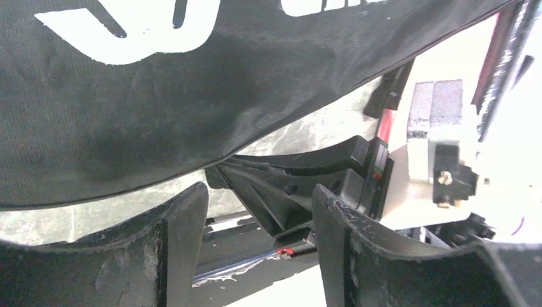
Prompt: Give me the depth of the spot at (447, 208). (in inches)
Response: Around 5.3 inches.

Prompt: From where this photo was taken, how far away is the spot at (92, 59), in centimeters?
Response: Its depth is about 13.6 centimeters.

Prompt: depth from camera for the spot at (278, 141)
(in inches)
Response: The depth is 10.8 inches.

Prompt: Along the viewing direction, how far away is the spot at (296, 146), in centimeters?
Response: That's 29.4 centimeters.

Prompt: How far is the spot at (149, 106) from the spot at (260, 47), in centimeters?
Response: Around 8.0 centimeters, point to point.

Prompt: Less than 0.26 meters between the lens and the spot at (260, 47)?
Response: yes

